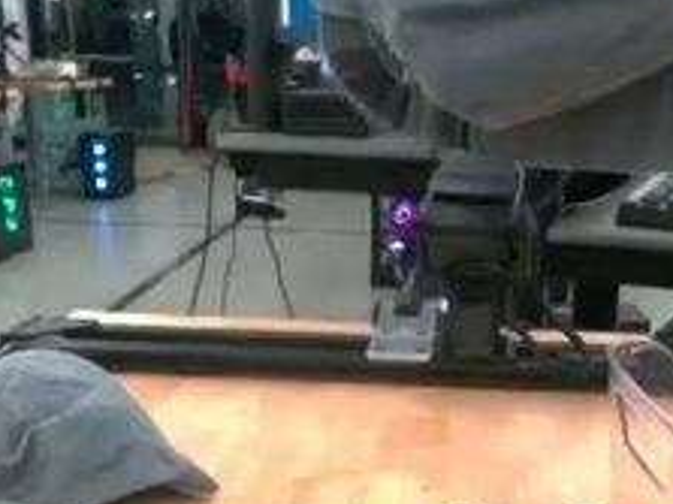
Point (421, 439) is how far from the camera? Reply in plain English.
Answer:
The z-distance from the camera to point (421, 439) is 0.649 m.
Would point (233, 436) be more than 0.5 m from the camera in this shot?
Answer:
yes
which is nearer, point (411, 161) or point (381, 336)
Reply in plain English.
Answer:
For point (411, 161) versus point (381, 336), closer to the camera is point (381, 336).
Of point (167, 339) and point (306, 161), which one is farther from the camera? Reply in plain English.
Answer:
In this photo, of point (306, 161) and point (167, 339), the more distant one is point (306, 161).
